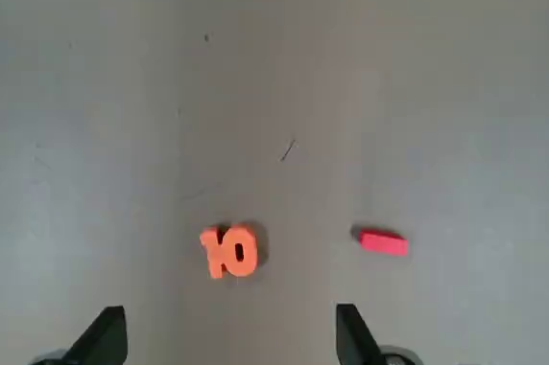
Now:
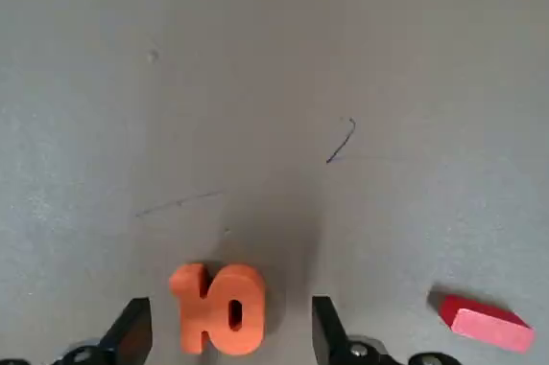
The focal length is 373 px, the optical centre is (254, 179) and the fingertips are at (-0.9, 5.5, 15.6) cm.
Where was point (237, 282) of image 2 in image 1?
[238, 233]
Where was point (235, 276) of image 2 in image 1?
[237, 230]
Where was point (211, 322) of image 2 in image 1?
[226, 258]
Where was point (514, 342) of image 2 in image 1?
[398, 249]
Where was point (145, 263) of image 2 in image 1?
[183, 230]
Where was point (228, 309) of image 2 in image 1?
[235, 249]
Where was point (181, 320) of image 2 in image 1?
[208, 259]
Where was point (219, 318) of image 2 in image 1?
[230, 255]
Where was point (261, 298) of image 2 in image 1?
[253, 240]
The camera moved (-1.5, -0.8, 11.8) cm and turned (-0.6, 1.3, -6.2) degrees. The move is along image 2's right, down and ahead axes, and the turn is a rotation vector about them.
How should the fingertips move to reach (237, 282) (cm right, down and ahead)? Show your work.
Same point in image 1: (238, 233)
Lens distortion: small
With the camera's turn undone = (238, 233) rotated by (0.6, -1.3, 6.2) degrees = (224, 227)
Parallax in y = 227 - 282 = -55 px
Pixels from centre = 227 - 179 = 48 px
Depth = (focal length × move down - pixels from centre × move ahead) / parallax = (373 × (-0.8) - 48 × 11.8) / (-55) = (-298.4 - 566.4) / (-55) = -864.8 / (-55) = 15.7 cm
Right of the camera = (x - centre x) × depth / focal length = (237 - 254) × 15.7 / 373 = -0.7 cm
Down from the camera = (y - centre y) × depth / focal length = (282 - 179) × 15.7 / 373 = 4.3 cm
Offset = (right, down, depth) - fingertips = (-0.7, 4.3, 15.7) - (-0.9, 5.5, 15.6) = (0.2, -1.2, 0.1) cm
Between the fingers? maybe
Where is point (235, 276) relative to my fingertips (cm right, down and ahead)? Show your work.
Same point in image 1: (237, 230)
Lens distortion: small
With the camera's turn undone = (237, 230) rotated by (0.6, -1.3, 6.2) degrees = (223, 224)
Parallax in y = 224 - 276 = -52 px
Pixels from centre = 224 - 179 = 45 px
Depth = (focal length × move down - pixels from centre × move ahead) / parallax = (373 × (-0.8) - 45 × 11.8) / (-52) = (-298.4 - 531) / (-52) = -829.4 / (-52) = 15.9 cm
Right of the camera = (x - centre x) × depth / focal length = (235 - 254) × 15.9 / 373 = -0.8 cm
Down from the camera = (y - centre y) × depth / focal length = (276 - 179) × 15.9 / 373 = 4.1 cm
Offset = (right, down, depth) - fingertips = (-0.8, 4.1, 15.9) - (-0.9, 5.5, 15.6) = (0.1, -1.4, 0.3) cm
Between the fingers? maybe
